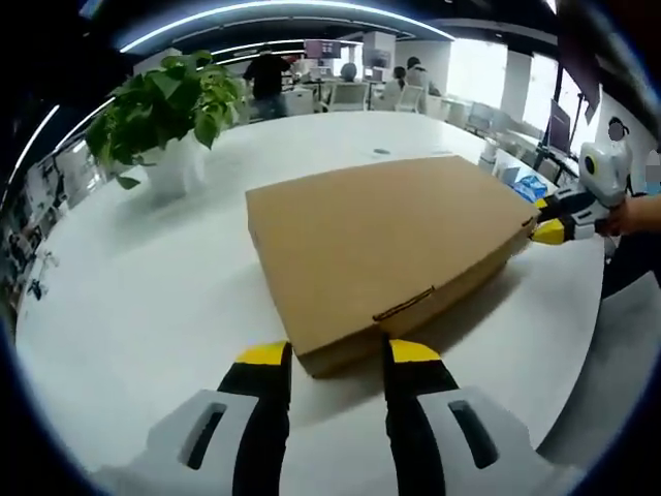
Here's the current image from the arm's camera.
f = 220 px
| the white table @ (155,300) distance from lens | 7.6 inches. |
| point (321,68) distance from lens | 97.3 inches. |
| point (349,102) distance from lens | 84.6 inches. |
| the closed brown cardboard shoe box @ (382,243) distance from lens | 5.4 inches. |
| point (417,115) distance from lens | 39.6 inches. |
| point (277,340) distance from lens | 7.0 inches. |
